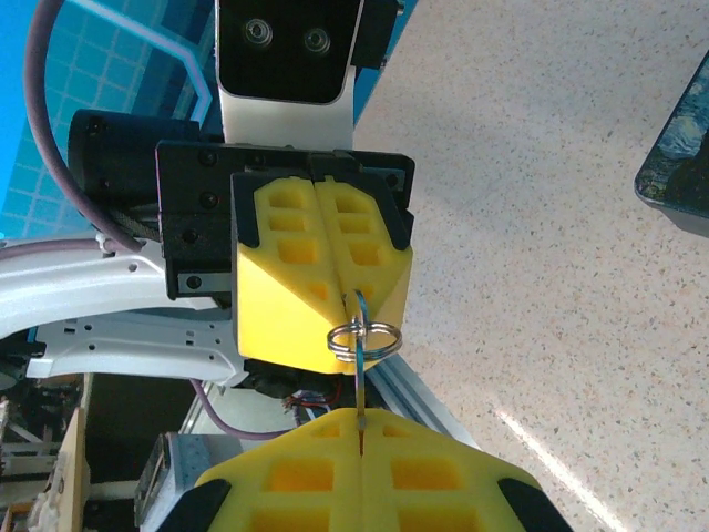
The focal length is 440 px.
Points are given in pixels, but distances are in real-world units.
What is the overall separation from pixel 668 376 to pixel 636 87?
9.44 inches

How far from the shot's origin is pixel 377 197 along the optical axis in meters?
0.142

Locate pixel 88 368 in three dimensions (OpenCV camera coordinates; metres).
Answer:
(-0.243, 0.089, 0.389)

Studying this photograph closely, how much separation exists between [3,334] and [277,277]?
31.0cm

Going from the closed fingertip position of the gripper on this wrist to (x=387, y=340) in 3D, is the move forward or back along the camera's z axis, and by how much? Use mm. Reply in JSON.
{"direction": "forward", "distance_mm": 24}

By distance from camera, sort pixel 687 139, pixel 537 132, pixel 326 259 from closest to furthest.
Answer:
pixel 326 259 → pixel 687 139 → pixel 537 132

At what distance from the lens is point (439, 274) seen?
49.0 centimetres

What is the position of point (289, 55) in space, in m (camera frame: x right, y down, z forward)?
(-0.021, -0.068, 0.138)

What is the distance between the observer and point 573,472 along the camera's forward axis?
336mm

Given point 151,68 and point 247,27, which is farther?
point 151,68

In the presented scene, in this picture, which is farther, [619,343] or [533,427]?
[533,427]

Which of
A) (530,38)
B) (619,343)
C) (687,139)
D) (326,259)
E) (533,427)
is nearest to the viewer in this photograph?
(326,259)

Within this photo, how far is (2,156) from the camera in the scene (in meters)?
0.529

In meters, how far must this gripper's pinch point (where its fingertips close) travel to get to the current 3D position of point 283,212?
0.065

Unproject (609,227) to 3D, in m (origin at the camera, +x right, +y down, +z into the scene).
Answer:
(0.210, -0.035, 0.356)

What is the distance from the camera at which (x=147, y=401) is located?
2.011 metres

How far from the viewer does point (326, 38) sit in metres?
0.136

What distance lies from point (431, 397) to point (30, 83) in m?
0.414

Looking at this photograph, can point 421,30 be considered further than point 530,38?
Yes

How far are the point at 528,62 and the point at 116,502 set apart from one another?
215.4 cm

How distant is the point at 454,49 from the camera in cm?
55.3

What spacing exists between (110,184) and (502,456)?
0.369m

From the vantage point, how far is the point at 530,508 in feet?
0.186

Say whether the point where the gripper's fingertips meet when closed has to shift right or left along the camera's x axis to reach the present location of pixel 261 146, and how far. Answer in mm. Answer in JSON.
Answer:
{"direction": "left", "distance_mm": 36}

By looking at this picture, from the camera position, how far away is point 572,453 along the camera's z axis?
0.340 meters

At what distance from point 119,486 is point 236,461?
2.210 meters

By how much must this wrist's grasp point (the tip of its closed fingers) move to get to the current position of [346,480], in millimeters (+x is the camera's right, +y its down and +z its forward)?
(-3, -4, -29)
